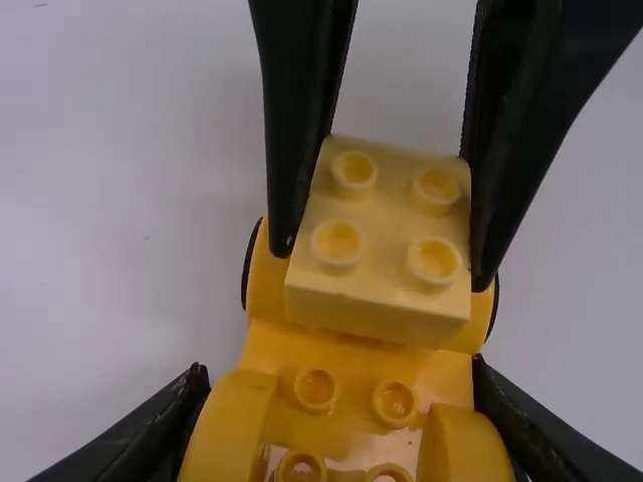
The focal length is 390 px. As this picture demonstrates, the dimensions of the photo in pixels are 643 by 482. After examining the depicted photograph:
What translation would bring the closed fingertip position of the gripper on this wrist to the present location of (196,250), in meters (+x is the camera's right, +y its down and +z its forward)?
(-0.043, -0.033, 0.029)

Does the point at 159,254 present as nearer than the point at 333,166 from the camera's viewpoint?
No

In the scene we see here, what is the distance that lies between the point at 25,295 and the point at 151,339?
0.040m

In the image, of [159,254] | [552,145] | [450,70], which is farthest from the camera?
[450,70]

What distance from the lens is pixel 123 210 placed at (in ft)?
0.426

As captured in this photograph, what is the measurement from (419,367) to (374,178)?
0.044 meters

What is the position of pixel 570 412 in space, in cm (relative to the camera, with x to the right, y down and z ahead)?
(6.4, 4.5, 10.4)

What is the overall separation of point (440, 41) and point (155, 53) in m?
0.139

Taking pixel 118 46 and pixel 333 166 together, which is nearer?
pixel 333 166

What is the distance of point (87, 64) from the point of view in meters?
0.170

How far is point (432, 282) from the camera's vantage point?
0.070 meters

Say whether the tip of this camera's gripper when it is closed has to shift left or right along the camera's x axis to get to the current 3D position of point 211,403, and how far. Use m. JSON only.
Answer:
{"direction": "left", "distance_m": 0.023}

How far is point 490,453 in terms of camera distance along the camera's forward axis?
0.070 metres

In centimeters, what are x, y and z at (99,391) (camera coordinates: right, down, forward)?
(-5.9, 3.7, 9.9)

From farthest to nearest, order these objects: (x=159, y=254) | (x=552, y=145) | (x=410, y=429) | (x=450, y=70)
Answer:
(x=450, y=70), (x=159, y=254), (x=410, y=429), (x=552, y=145)

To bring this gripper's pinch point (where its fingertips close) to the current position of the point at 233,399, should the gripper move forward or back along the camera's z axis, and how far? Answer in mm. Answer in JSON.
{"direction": "back", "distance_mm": 19}

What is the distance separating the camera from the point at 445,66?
0.187 m

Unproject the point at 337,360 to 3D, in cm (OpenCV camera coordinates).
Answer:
(0.2, 2.6, 8.7)

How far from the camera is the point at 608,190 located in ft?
0.492

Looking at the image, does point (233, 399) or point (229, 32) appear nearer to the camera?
point (233, 399)

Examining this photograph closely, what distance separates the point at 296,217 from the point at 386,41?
0.158 meters

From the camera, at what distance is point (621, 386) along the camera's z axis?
0.358ft

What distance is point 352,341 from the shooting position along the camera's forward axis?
89 millimetres

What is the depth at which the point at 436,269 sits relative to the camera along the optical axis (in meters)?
0.074

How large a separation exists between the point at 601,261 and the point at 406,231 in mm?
94

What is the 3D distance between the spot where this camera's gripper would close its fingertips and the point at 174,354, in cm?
4.4

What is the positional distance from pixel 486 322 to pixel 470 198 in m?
0.030
